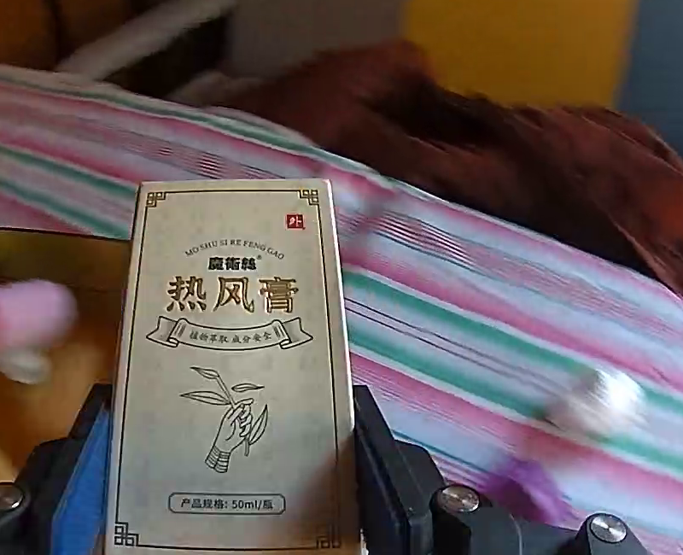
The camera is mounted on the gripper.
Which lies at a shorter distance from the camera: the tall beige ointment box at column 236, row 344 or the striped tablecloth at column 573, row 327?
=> The tall beige ointment box.
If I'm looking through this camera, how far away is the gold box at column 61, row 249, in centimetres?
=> ~32.5 cm.
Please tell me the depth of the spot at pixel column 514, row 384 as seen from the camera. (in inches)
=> ~12.9 in.
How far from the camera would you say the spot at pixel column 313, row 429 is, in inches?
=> ~4.2 in.
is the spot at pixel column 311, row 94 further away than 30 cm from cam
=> Yes.
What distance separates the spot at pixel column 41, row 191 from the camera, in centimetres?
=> ~43.4 cm.
